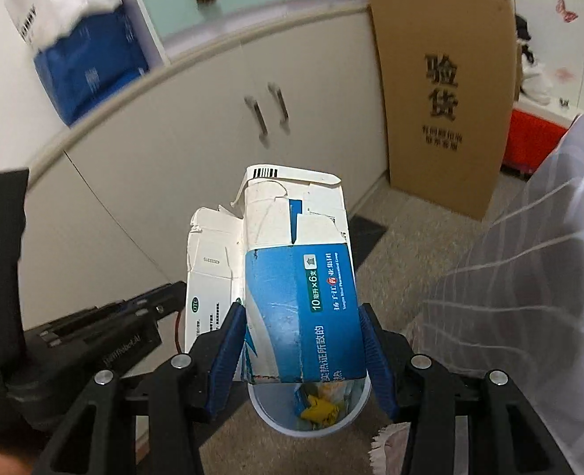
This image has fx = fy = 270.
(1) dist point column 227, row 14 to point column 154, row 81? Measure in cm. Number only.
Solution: 28.6
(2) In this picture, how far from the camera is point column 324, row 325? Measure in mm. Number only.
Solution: 109
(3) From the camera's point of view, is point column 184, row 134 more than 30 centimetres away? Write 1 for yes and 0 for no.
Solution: 1
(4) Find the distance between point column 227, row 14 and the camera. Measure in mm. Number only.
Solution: 462
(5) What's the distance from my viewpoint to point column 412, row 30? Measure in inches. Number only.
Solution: 22.4
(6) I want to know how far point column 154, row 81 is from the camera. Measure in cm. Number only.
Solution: 35.8
